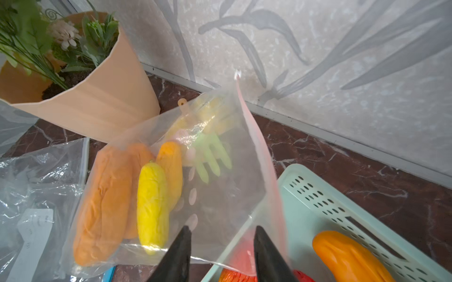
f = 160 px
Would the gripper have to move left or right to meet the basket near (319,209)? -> right
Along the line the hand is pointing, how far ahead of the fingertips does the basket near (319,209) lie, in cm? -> 12.2 cm
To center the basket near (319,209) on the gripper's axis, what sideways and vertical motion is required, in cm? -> 15.8 cm to the right and 11.8 cm down
